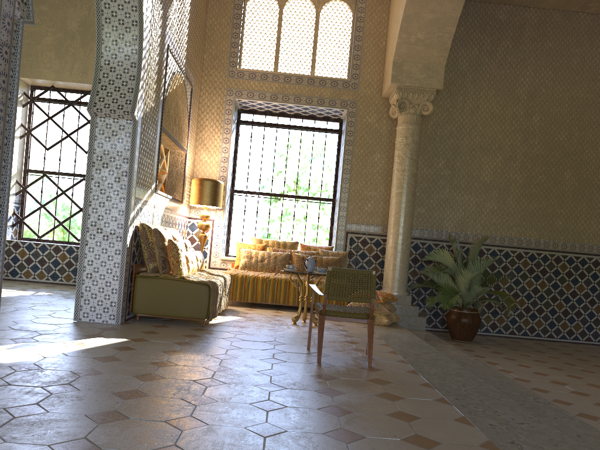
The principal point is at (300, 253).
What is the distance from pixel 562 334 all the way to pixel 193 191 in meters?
9.82

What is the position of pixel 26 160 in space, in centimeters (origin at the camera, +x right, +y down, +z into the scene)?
(-701, -240, 1331)

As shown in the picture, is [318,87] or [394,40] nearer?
[394,40]

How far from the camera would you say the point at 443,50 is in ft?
38.2

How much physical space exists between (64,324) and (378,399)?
4.85 m

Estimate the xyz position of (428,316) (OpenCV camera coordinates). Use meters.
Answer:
(3.22, 1.56, 13.06)

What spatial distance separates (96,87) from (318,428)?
6187 millimetres

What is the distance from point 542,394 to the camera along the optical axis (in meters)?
7.46

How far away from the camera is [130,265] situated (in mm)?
8218

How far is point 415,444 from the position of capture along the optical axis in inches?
154

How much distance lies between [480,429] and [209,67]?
11.1 meters

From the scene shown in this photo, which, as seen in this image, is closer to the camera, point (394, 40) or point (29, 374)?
point (29, 374)

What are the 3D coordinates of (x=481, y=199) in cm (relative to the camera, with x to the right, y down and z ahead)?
(457, -137, 1306)

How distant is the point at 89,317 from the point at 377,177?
25.5 ft

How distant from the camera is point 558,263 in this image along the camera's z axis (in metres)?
13.1

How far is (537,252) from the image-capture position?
1313cm

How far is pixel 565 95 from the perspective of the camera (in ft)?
43.0

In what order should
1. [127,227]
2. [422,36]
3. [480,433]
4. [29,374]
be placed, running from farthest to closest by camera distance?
[422,36] > [127,227] > [29,374] > [480,433]

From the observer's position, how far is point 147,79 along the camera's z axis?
8.25 meters

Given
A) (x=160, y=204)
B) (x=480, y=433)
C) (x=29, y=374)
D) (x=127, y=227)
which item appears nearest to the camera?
(x=480, y=433)

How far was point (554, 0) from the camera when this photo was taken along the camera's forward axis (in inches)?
498

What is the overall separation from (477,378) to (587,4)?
11.0 metres

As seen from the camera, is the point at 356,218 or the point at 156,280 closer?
the point at 156,280
